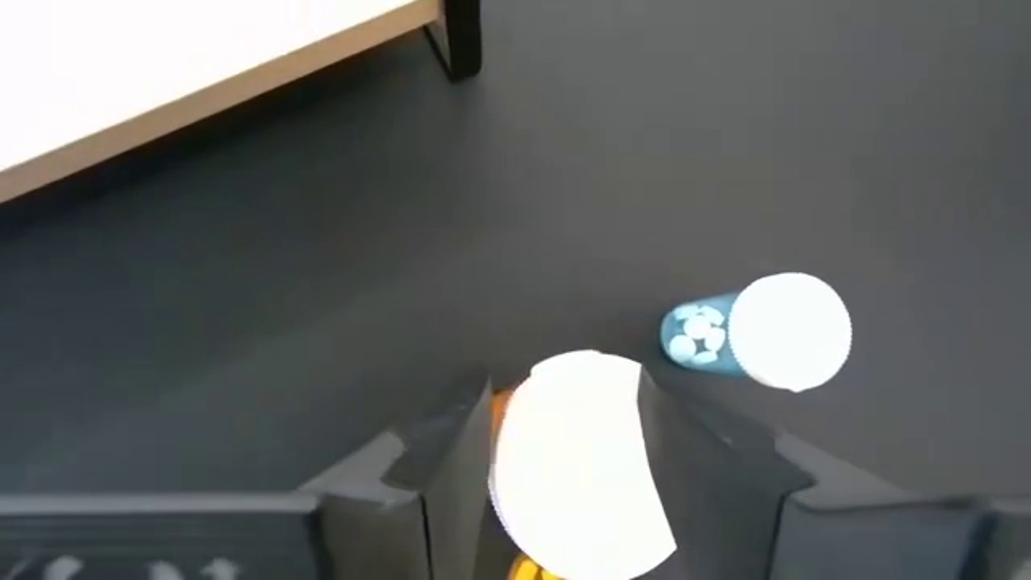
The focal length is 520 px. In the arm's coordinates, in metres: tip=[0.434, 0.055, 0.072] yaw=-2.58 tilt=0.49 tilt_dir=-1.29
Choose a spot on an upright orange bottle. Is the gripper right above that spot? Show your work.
Upright orange bottle: pixel (579, 469)
Going straight down, the gripper lands at: (549, 381)
Error right in the picture ≈ 0.007 m
Error up in the picture ≈ -0.021 m
Picture right, in the arm's axes = (cos(yaw), sin(yaw)) = (cos(-2.58), sin(-2.58)) = (-0.846, -0.533)
Picture up, in the arm's axes = (-sin(yaw), cos(yaw)) = (0.533, -0.846)
Move = error right × picture right + error up × picture up = 0.007 × (-0.846, -0.533) + (-0.021) × (0.533, -0.846) = (-0.017, 0.014) m
Goal = tip + move = (0.434, 0.055) + (-0.017, 0.014) = (0.417, 0.069) m
Distance to move = √((-0.017)² + 0.014²) = 0.022 m
Lined up (within 0.02 m)? 0.022 ≥ 0.02, so no
